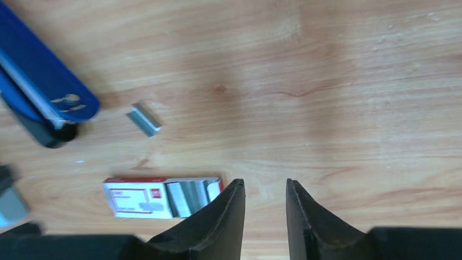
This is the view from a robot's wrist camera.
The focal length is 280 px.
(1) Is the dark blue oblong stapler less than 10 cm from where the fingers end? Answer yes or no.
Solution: No
